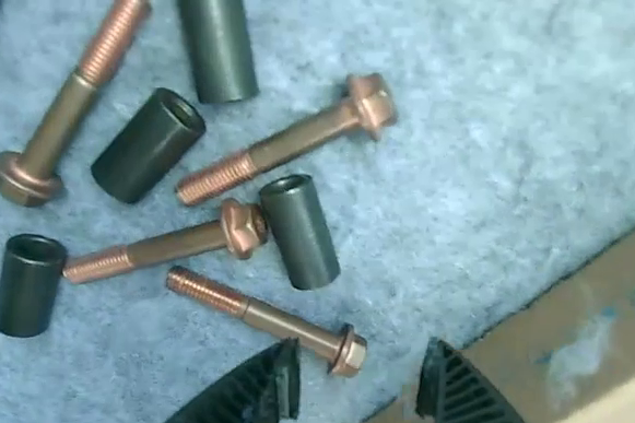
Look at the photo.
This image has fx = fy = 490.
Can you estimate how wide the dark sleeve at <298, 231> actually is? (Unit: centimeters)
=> 1.7 cm
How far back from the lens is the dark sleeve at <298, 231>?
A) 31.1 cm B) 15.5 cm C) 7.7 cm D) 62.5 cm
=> B
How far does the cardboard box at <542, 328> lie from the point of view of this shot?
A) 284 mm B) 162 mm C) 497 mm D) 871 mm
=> B
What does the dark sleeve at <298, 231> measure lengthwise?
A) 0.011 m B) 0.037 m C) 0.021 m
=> B
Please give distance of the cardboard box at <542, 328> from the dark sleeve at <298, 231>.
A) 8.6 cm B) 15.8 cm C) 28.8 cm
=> A
